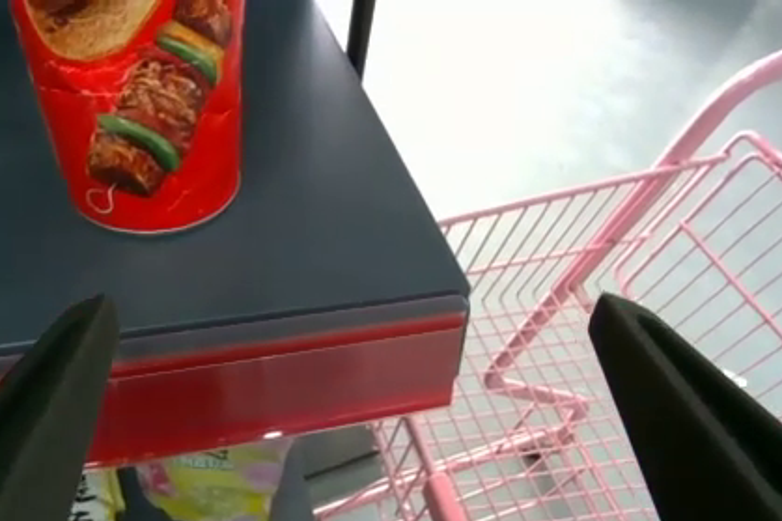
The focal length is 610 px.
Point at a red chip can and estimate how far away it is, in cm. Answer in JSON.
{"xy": [133, 58], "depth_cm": 18.1}
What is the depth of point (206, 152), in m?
0.213
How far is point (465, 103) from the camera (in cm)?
189.2
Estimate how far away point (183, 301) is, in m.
0.211
